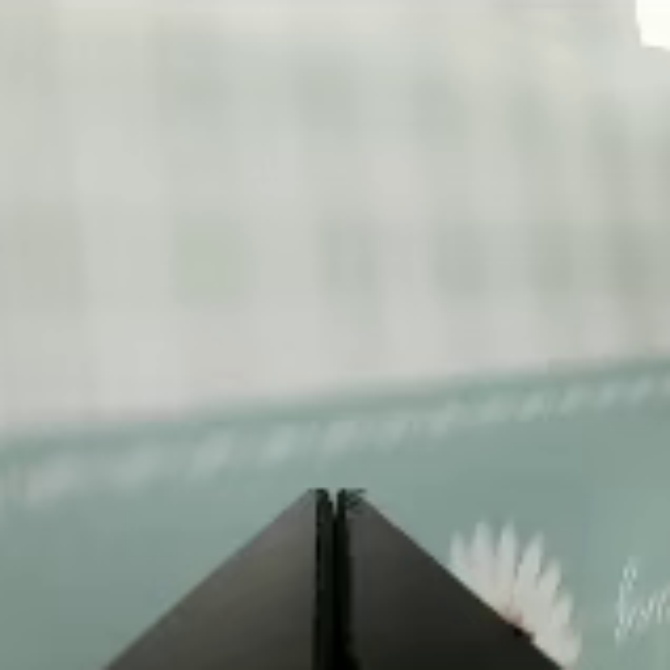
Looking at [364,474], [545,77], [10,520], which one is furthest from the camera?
[545,77]

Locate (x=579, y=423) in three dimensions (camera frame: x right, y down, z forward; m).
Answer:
(0.135, 0.049, 0.558)

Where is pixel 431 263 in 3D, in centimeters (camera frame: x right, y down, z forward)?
(4.9, -3.6, 50.9)

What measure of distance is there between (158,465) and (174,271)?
0.079 m

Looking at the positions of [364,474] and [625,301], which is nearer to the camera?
[364,474]

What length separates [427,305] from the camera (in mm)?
501

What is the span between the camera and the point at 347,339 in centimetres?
46.6

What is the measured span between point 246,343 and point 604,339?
0.817ft

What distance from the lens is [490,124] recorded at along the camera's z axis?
0.554m

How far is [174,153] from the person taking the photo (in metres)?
0.425

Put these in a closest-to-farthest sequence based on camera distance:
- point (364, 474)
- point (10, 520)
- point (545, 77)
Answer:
point (10, 520) < point (364, 474) < point (545, 77)

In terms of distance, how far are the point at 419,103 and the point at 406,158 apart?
0.033 metres

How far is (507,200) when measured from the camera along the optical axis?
553 mm

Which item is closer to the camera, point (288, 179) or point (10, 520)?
point (10, 520)

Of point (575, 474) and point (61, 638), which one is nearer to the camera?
point (61, 638)

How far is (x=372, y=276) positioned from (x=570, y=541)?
18.3cm

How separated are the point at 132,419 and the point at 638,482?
1.052 ft

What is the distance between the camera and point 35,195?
15.05 inches

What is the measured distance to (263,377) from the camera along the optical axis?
17.04 inches

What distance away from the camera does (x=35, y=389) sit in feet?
1.212

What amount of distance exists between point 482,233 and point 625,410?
0.143 m

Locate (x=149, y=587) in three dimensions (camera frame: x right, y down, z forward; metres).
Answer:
(-0.071, 0.096, 0.383)

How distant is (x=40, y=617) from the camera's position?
1.167ft
